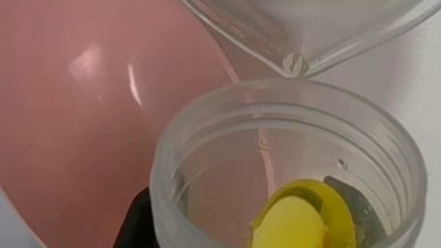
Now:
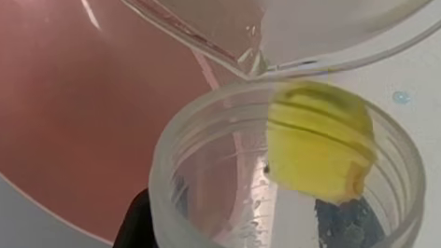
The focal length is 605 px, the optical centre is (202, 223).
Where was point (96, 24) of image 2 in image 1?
[139, 101]
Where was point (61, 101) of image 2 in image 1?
[103, 174]
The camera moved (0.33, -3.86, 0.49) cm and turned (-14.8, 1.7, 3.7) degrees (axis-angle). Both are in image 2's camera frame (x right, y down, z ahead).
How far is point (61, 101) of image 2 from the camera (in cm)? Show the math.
Match in image 1: (103, 174)
Lens distortion: small
With the camera's turn undone = (103, 174) rotated by (14.8, -1.7, -3.7) degrees = (70, 17)
Disparity in y = 17 - 101 = -84 px
Pixels from centre = 17 - 223 = -206 px
Depth = (focal length · move down - pixels from centre · move ahead) / disparity = (605 · (-3.86) - (-206) · 0.49) / (-84) = (-2335.3 - (-100.94)) / (-84) = -2234.36 / (-84) = 26.6 cm
